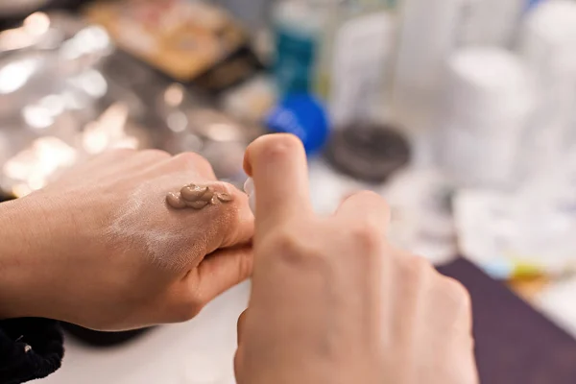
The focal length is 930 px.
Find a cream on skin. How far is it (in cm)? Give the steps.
Location: (196, 197)
Edges: (166, 199), (231, 196)
Size in the image = √((231 - 166)² + (199 - 196)²) = 65 px
Real size ≈ 3.0 cm
Depth = focal length · real size / size in the image = 930 · 3.0 / 65 = 42.9 cm
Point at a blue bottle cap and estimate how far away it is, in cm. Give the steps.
Location: (301, 121)
Edges: (276, 107), (327, 136)
Size in the image = √((327 - 276)² + (136 - 107)²) = 59 px
Real size ≈ 4.4 cm
Depth = focal length · real size / size in the image = 930 · 4.4 / 59 = 69.4 cm
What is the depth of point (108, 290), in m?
0.43
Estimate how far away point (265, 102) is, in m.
0.76
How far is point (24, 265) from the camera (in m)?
0.43
